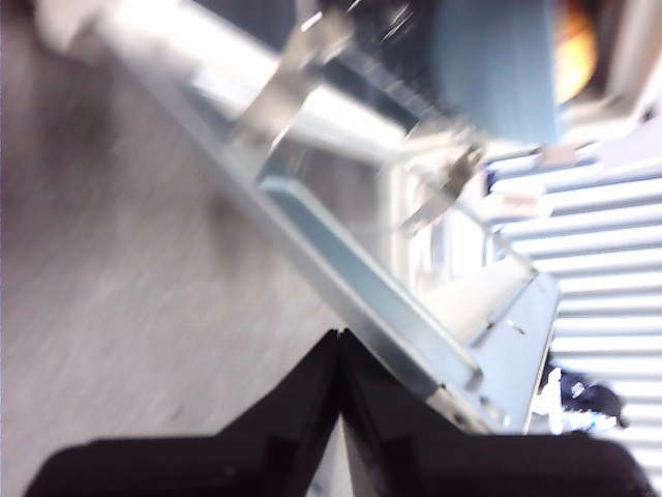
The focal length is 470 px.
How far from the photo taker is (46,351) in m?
0.165

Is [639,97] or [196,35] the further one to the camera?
[639,97]

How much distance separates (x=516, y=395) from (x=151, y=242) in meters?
0.159

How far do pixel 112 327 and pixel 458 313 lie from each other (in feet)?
0.456

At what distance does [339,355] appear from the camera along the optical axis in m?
0.113

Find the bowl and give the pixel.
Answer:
[494,64]

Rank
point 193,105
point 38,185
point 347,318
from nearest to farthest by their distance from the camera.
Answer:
point 347,318 → point 193,105 → point 38,185

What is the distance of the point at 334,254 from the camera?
0.403 feet

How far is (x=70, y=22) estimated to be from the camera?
15.4 centimetres

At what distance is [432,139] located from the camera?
13.55 inches

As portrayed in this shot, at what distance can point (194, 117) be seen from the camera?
0.138m

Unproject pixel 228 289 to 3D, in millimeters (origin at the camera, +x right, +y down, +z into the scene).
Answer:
(-59, 21, 250)

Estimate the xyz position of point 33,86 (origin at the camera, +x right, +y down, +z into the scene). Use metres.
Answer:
(-0.109, -0.058, 0.168)

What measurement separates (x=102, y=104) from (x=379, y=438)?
0.179 meters

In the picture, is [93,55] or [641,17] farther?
[641,17]

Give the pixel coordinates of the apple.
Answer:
[575,47]

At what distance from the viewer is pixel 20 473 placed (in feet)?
0.505

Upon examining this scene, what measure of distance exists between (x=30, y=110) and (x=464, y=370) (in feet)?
0.553

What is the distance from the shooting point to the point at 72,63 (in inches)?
7.16
